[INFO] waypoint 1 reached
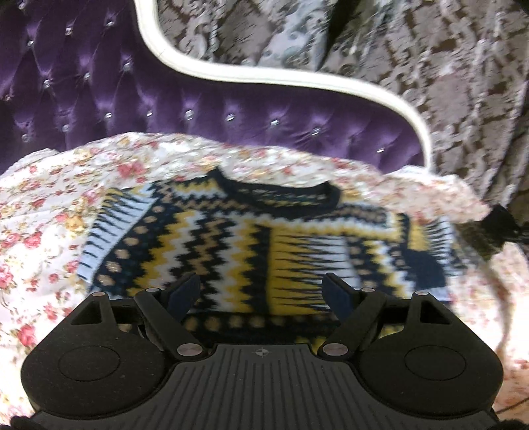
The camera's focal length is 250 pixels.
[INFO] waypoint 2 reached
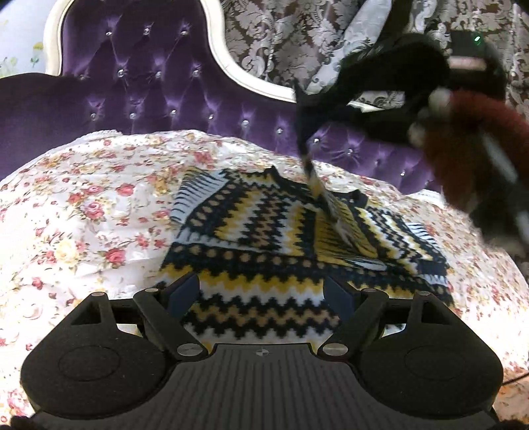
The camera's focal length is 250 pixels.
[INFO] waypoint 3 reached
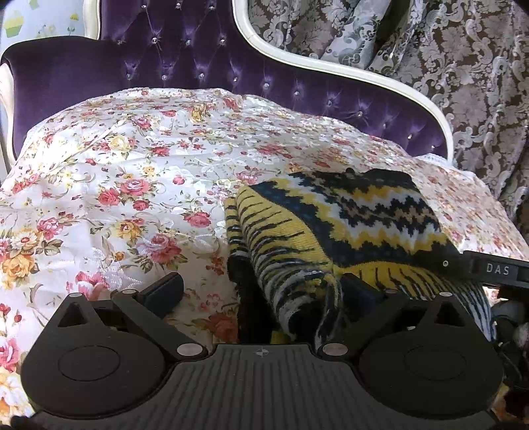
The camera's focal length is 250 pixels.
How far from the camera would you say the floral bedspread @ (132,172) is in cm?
21.1 centimeters
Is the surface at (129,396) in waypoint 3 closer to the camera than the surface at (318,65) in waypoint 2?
yes
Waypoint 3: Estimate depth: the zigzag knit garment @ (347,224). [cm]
17.3 centimeters
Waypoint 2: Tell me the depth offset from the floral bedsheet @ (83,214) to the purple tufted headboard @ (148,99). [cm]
29.9 centimeters
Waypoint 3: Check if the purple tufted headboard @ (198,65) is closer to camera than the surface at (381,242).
no
